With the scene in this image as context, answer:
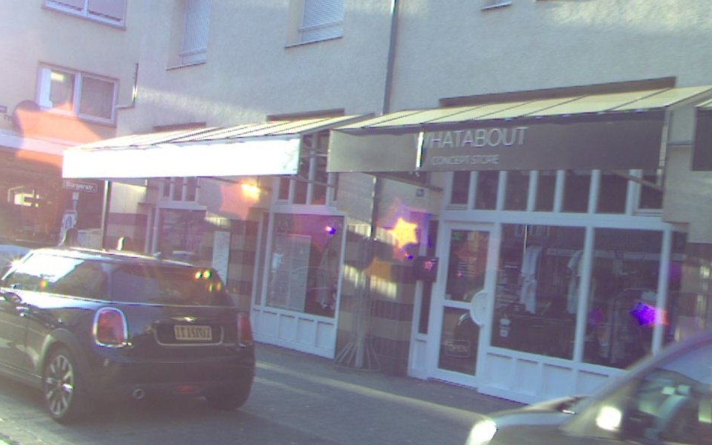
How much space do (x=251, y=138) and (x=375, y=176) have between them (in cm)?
492

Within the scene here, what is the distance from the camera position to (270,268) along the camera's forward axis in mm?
13177

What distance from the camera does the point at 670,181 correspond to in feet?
24.5

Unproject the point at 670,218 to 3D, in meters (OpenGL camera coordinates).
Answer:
(3.30, 0.06, -7.41)

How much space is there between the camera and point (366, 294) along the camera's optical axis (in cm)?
1061

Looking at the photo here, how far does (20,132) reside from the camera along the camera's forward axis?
80.0 feet

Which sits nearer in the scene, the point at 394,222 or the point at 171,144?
the point at 394,222

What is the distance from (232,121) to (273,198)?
1.77 m

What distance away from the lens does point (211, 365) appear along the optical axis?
6.93 m

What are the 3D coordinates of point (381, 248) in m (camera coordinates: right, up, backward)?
(0.39, -0.35, -10.65)

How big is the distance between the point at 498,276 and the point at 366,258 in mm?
2176

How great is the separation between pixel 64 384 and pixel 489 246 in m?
6.53

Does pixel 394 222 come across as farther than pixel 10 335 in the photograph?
Yes

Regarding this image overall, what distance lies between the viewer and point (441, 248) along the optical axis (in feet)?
33.4

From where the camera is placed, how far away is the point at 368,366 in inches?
418

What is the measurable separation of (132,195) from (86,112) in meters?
10.2

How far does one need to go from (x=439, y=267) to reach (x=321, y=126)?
128 inches

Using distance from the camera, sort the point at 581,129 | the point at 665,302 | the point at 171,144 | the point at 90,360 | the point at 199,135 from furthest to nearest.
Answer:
the point at 199,135, the point at 171,144, the point at 665,302, the point at 581,129, the point at 90,360

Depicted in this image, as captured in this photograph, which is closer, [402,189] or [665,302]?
[665,302]

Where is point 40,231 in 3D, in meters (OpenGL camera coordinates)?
(-9.44, -0.37, -24.81)

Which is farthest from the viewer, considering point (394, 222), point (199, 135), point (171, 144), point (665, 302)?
point (199, 135)

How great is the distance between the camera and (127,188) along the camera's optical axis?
623 inches

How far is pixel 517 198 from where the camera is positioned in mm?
11522
